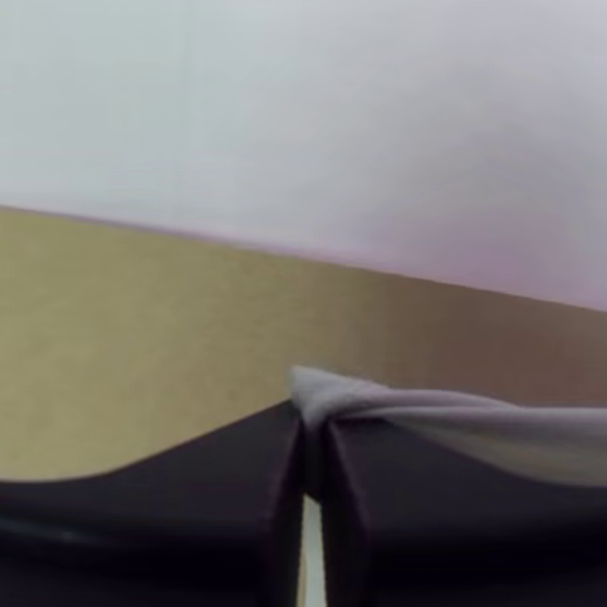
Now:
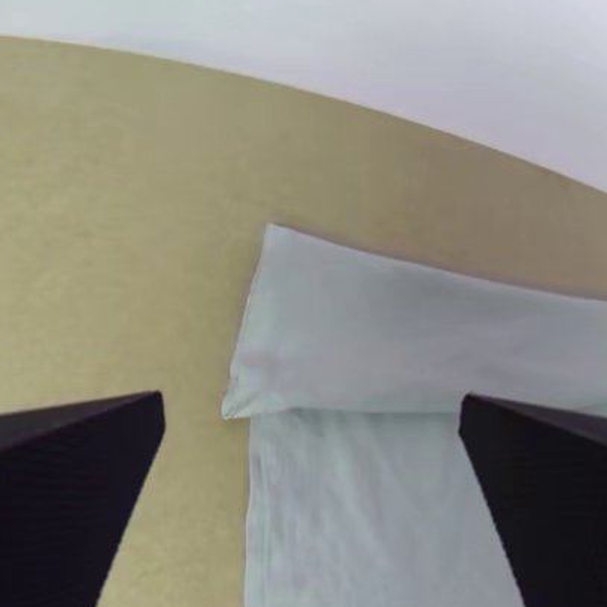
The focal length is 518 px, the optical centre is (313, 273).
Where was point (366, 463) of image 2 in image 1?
out of view
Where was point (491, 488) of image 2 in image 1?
on the gripper
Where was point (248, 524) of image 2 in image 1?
out of view
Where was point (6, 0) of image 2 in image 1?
out of view
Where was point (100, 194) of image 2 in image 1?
hidden
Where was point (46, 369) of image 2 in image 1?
out of view
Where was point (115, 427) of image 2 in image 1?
on the gripper
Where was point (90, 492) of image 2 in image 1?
on the gripper
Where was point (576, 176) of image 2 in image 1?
out of view
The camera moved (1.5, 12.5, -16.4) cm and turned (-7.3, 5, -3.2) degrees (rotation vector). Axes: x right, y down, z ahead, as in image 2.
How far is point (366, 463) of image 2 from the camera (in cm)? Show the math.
Match in image 1: out of view, so can't triangulate
Depth ≈ 28.7 cm
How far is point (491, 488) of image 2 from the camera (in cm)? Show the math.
Match in image 1: it moves with the camera, so can't triangulate
Depth ≈ 9.2 cm
